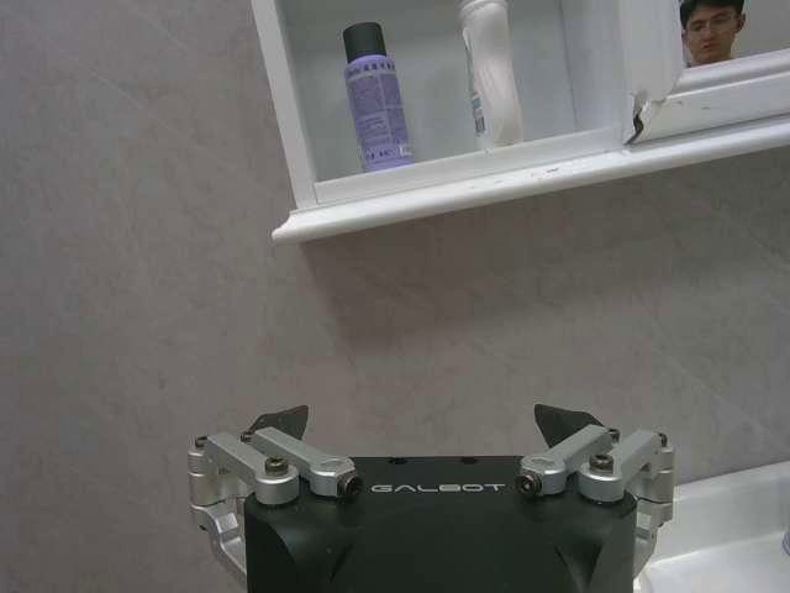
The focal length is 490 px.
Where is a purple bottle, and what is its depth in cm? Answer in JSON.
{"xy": [372, 79], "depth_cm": 37.6}
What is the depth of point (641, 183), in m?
0.471
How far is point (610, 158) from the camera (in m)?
0.363
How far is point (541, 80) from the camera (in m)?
0.449
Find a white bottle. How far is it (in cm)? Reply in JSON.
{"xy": [489, 116], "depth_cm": 38.2}
